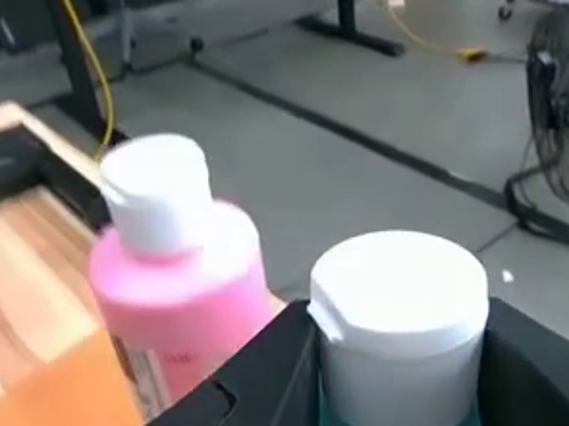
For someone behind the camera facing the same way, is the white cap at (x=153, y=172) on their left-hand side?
yes

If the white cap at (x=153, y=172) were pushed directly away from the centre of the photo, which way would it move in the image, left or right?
left

